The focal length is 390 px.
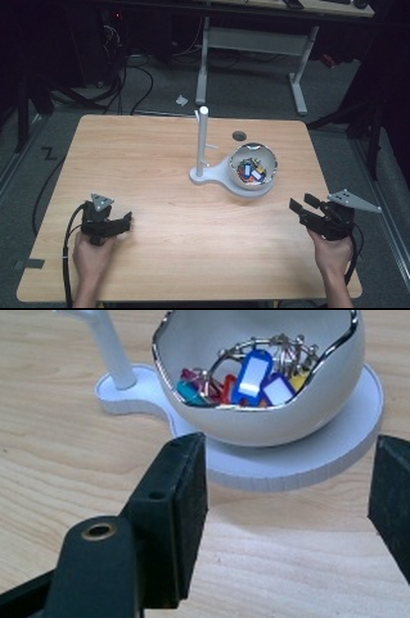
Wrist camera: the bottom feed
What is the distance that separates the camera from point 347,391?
8.75 inches

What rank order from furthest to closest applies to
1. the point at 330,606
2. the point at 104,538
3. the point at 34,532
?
the point at 34,532 → the point at 330,606 → the point at 104,538

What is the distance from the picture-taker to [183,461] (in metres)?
0.090

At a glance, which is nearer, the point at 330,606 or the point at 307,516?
the point at 330,606

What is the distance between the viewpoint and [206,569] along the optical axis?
0.236 m

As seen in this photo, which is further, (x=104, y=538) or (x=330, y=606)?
(x=330, y=606)

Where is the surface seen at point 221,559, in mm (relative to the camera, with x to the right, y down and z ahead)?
(11, 58, 237)

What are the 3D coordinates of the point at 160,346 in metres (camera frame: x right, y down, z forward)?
(-0.029, -0.078, 0.260)

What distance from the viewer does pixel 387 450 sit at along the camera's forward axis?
0.090 m

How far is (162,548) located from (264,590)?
156mm

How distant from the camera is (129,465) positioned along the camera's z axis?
0.313 metres

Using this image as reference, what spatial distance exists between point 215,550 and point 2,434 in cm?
25.5

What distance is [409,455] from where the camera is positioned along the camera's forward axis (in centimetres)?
8.5

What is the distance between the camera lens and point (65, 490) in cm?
31.3

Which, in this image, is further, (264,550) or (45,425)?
(45,425)

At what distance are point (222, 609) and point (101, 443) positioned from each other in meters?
0.185

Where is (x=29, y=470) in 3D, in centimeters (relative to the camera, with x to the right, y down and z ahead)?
(-14.1, 0.5, 34.0)

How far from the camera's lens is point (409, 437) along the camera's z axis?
0.854 ft

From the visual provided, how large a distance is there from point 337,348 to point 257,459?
95 mm

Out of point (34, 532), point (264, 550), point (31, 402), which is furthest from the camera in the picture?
point (31, 402)

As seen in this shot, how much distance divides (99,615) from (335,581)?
18.3 centimetres

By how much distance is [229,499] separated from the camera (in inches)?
10.48

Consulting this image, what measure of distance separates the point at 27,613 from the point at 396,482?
78mm
